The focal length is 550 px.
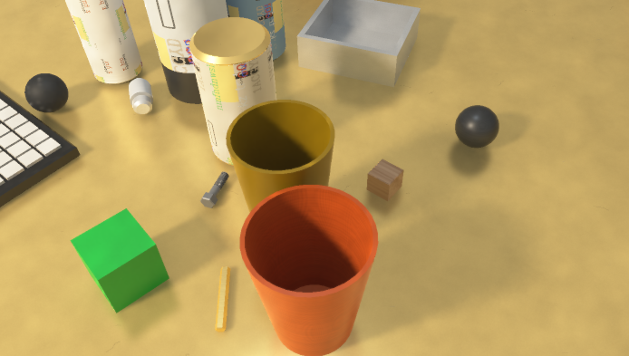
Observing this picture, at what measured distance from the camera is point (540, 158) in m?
0.51

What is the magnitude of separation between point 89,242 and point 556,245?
1.187ft

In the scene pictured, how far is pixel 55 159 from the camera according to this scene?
50.8 centimetres

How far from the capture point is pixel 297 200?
0.36m

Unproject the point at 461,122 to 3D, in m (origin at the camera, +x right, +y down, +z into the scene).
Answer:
(0.135, -0.051, 0.502)

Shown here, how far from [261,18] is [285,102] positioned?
0.21 metres

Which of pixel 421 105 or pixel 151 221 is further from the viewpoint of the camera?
pixel 421 105

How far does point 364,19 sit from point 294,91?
5.51 inches

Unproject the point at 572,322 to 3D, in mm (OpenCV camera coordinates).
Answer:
(186, 104, 398)

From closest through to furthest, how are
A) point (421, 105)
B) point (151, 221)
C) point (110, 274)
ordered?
point (110, 274) → point (151, 221) → point (421, 105)

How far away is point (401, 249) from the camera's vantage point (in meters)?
0.45

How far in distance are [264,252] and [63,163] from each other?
0.26m

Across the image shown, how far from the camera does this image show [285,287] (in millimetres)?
409

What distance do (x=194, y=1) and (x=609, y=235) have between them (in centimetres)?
40.8

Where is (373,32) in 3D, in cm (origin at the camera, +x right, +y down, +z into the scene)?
(7.1, -17.5, 65.4)

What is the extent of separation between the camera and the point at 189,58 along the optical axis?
535 mm

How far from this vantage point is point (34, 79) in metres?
0.55

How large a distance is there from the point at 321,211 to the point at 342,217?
0.049ft

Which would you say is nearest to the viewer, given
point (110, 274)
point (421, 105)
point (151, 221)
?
point (110, 274)

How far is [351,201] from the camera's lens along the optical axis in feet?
1.15

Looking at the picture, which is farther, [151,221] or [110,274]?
[151,221]

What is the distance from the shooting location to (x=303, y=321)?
33.3 cm
